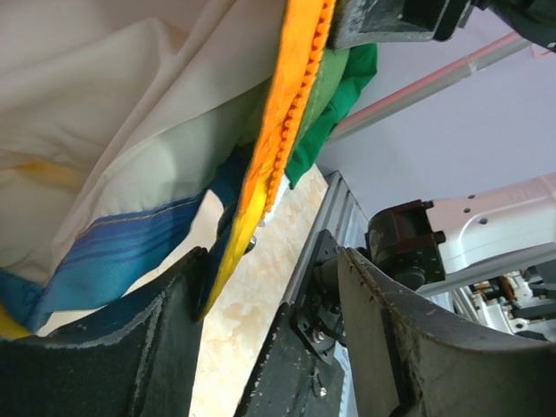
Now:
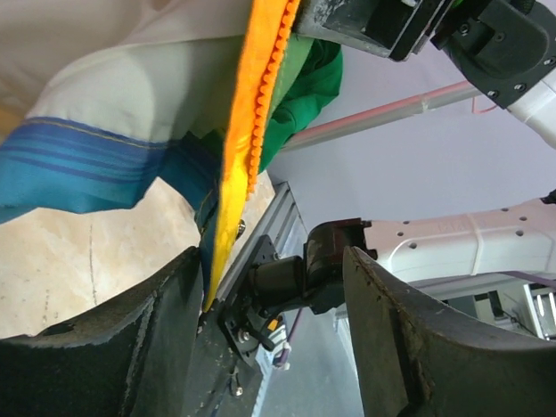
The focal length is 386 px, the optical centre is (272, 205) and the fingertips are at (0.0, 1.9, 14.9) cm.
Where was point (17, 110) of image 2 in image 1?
[68, 165]
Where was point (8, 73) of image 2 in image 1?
[53, 135]
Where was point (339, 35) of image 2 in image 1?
[376, 34]
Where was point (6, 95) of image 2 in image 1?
[57, 154]
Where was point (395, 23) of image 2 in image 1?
[435, 0]
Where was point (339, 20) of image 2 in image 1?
[375, 17]
